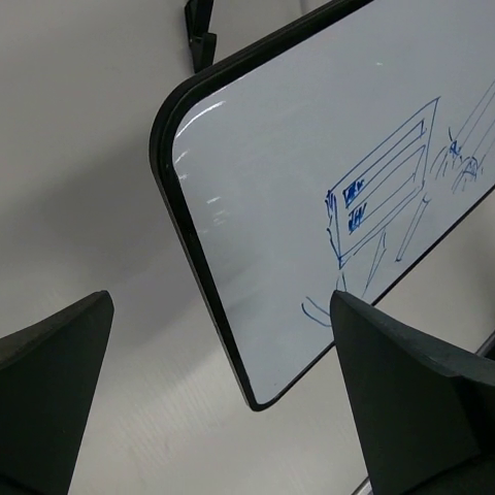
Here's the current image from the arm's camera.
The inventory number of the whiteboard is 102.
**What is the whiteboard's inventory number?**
102

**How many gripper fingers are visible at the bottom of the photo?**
Two

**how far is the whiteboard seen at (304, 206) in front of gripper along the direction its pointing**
5cm.

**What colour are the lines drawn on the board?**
Blue

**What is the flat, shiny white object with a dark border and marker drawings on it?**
A whiteboard

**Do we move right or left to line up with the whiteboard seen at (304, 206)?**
Right.

